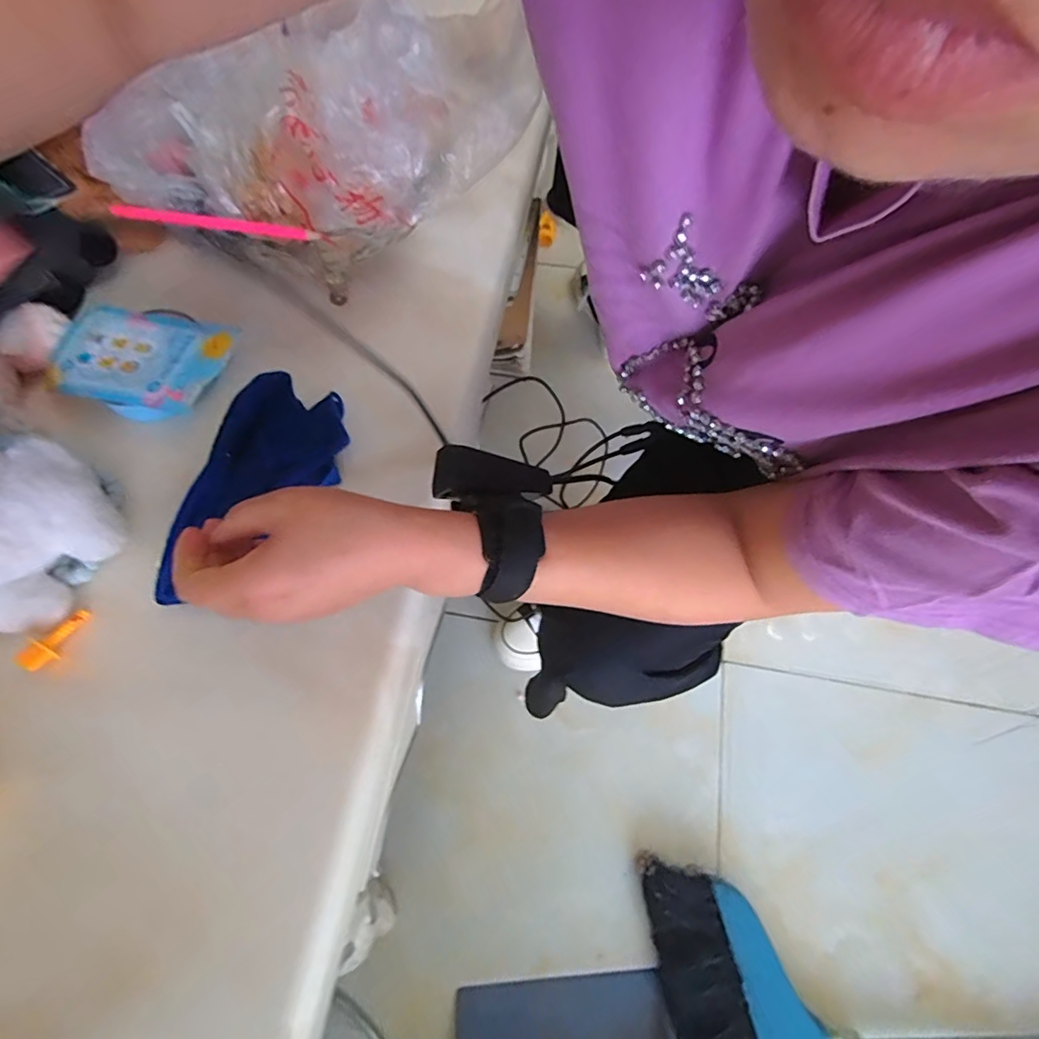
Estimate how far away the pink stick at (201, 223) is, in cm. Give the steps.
Edges: (109, 210), (320, 237)
Physical size ≈ 15.7 cm
Apparent size = √((320 - 109)² + (237 - 210)²) = 213 px
Focal length ≈ 520 px
Depth = focal length × physical size / apparent size = 520 × 15.7 / 213 = 38.3 cm
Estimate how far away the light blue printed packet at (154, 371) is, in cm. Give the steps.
Edges: (52, 359), (230, 359)
Physical size ≈ 14.8 cm
Apparent size = 230 - 52 = 178 px
Depth = focal length × physical size / apparent size = 520 × 14.8 / 178 = 43.2 cm
